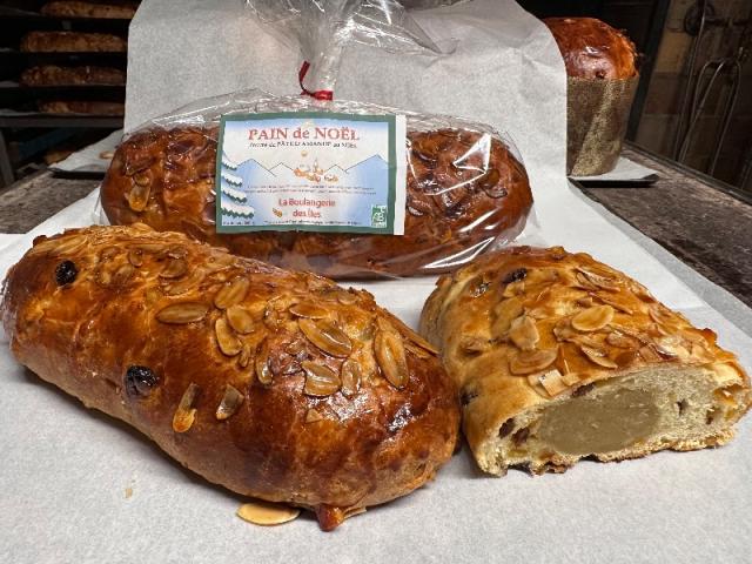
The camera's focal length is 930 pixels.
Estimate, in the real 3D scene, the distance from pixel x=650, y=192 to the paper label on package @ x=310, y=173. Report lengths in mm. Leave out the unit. 267
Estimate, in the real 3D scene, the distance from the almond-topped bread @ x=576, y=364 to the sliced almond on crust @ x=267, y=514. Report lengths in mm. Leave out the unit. 130
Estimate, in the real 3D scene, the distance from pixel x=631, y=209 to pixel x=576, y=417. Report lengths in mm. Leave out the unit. 260
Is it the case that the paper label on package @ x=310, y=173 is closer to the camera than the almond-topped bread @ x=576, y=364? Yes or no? No.
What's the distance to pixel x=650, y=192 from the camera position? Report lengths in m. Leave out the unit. 0.617
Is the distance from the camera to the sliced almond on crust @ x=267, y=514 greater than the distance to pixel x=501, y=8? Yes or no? No.
